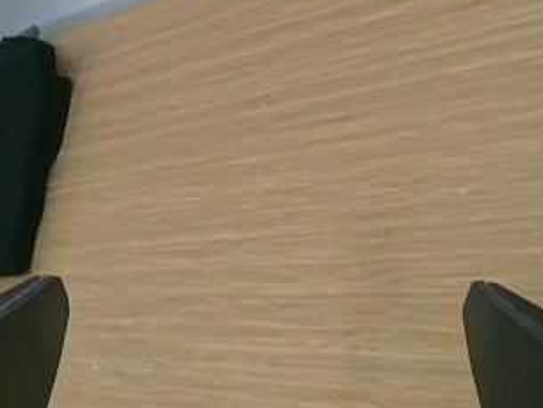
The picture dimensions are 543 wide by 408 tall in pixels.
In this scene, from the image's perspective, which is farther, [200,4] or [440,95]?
[200,4]

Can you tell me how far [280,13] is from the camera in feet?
1.962

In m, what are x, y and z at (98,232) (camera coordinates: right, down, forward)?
(-0.157, 0.026, 0.633)

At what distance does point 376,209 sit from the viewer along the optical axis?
0.463 m

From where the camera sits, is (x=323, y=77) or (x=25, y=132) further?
(x=25, y=132)

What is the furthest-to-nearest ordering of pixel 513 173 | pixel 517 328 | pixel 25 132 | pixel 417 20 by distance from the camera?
1. pixel 25 132
2. pixel 417 20
3. pixel 513 173
4. pixel 517 328

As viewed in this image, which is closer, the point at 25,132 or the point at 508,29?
the point at 508,29

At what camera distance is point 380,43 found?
0.518 m

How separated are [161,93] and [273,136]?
160 mm

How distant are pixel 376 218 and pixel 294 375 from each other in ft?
0.378

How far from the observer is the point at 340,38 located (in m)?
0.544

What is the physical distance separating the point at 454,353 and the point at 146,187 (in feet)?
1.067

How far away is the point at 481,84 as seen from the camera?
1.481 feet

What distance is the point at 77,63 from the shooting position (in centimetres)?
77.3

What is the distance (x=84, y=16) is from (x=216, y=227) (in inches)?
16.14

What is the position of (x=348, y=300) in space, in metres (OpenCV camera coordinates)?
(0.049, 0.062, 0.449)

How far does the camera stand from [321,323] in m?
0.454

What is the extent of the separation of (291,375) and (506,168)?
0.616ft

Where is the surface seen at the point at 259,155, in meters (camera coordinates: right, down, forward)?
(-0.010, -0.038, 0.547)

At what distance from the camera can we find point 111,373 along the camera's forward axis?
0.554m

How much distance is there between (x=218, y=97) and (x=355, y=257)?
0.719ft

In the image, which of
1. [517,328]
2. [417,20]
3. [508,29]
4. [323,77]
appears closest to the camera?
[517,328]

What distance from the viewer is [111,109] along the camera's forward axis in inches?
27.46
